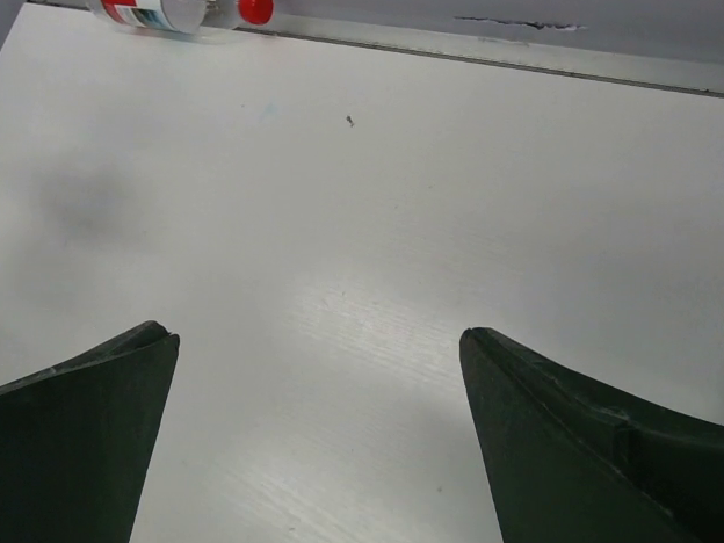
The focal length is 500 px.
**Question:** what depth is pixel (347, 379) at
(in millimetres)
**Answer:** In this image, the depth of pixel (347, 379) is roughly 388mm.

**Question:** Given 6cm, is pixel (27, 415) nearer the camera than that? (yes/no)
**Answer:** No.

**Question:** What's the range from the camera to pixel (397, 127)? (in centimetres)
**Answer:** Relative to the camera, pixel (397, 127) sits at a depth of 42.6cm.

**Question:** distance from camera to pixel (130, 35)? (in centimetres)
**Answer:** From where the picture was taken, pixel (130, 35) is about 55.3cm away.

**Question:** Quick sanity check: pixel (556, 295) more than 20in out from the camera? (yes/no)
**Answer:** No.

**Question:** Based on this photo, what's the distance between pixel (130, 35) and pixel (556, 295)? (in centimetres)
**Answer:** The Euclidean distance from pixel (130, 35) to pixel (556, 295) measures 53.0cm.

